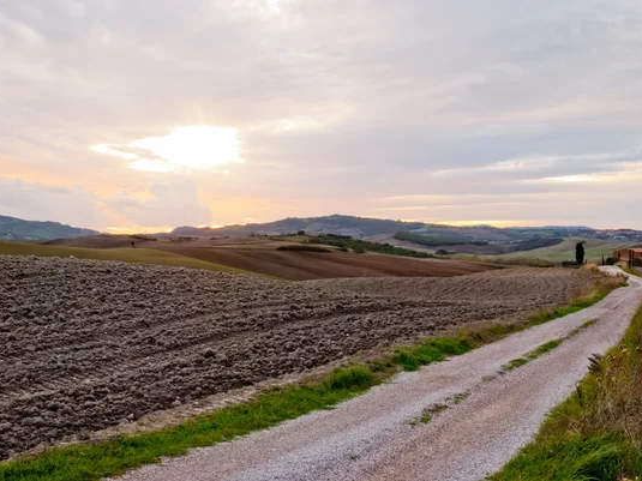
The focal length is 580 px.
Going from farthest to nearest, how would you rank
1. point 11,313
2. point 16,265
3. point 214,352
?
point 16,265 → point 11,313 → point 214,352

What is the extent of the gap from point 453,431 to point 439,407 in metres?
1.97

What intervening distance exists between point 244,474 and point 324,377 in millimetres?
7745

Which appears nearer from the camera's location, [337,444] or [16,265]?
[337,444]

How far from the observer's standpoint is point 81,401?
14.2 meters

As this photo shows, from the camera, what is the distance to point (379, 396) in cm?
1576

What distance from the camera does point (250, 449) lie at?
36.7ft

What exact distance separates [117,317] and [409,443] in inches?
687

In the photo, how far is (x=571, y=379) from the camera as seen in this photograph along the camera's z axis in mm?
17599

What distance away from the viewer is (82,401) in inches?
558

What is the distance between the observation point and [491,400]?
601 inches

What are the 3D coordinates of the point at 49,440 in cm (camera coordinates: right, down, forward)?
(-544, 403, 1171)

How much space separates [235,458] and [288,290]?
28.8 m

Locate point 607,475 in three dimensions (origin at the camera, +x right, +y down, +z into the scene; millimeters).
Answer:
(4187, 3436, 8355)

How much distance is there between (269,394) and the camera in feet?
51.2

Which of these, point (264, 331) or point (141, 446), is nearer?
point (141, 446)

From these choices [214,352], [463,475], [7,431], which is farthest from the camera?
[214,352]

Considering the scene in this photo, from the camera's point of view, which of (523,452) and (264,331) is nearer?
(523,452)

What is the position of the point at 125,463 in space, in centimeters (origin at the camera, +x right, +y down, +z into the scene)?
(-342, 390, 1017)

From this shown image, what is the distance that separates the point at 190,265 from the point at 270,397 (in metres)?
48.7

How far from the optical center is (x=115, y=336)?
73.6 ft

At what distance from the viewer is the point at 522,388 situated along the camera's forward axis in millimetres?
16745

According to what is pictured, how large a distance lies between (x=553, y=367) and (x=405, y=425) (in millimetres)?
9372
